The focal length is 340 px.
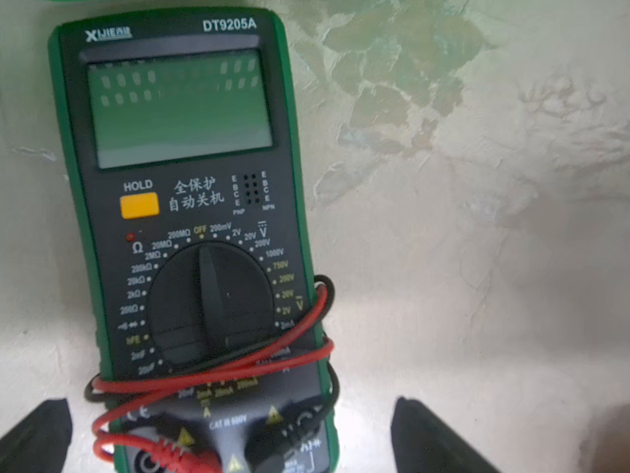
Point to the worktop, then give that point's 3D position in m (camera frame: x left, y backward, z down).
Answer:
(499, 244), at (-0.085, -0.191, 0.003)

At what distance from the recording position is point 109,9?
0.395ft

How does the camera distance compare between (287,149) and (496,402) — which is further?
(496,402)

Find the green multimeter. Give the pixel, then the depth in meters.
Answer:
[188,244], 0.107 meters

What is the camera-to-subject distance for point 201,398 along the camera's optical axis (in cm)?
10.7

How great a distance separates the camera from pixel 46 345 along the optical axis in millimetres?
116

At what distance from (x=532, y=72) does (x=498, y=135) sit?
0.117 feet

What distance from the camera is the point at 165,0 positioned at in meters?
0.129

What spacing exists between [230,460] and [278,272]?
6.0cm

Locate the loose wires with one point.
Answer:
(236, 366)

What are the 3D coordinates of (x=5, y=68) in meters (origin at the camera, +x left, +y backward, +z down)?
(0.120, -0.107, -0.062)

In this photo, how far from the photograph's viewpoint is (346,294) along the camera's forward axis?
0.162 meters

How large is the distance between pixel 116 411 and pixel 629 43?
289 mm

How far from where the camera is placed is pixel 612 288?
0.710 ft

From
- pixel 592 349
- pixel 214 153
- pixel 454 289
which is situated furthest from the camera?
pixel 592 349

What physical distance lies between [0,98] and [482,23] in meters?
0.218

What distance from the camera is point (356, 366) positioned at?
0.165 meters

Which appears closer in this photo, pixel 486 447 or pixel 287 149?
pixel 287 149

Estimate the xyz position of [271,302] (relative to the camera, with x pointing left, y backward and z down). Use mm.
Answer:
(16, -117, 21)

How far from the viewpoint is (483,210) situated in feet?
0.612
